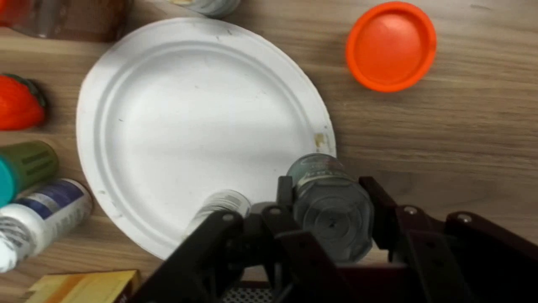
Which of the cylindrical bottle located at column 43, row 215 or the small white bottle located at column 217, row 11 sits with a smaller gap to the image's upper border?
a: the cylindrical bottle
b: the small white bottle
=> b
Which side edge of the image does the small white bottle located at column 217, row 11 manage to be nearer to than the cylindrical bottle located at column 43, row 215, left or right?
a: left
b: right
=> b
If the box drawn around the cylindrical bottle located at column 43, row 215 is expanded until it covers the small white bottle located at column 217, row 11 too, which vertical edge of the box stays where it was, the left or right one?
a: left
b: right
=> a
